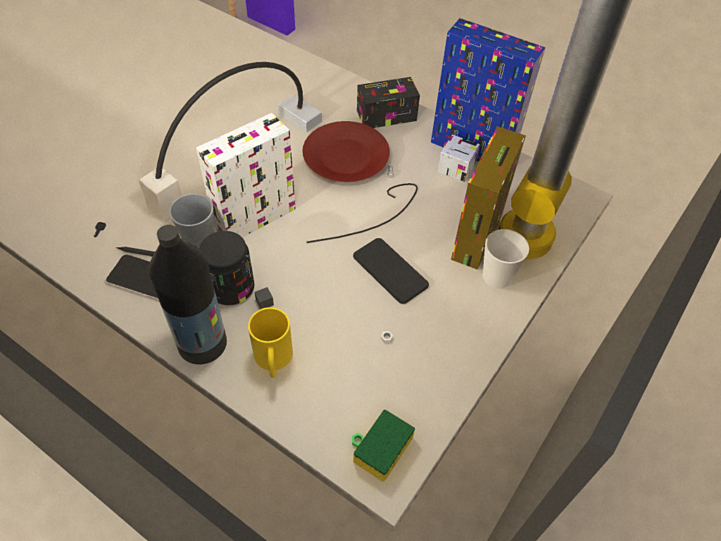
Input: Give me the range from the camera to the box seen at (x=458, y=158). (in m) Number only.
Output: 1.4
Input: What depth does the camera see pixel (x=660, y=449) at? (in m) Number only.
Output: 1.9
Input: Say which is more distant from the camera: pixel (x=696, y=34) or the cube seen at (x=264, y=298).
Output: pixel (x=696, y=34)
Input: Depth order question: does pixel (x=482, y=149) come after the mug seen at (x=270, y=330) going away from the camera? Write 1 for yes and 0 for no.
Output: 1
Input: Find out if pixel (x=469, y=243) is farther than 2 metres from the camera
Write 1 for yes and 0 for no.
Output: 0
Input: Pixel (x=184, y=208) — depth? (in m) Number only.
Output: 1.3
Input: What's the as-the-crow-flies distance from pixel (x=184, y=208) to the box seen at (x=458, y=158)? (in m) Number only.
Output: 0.6
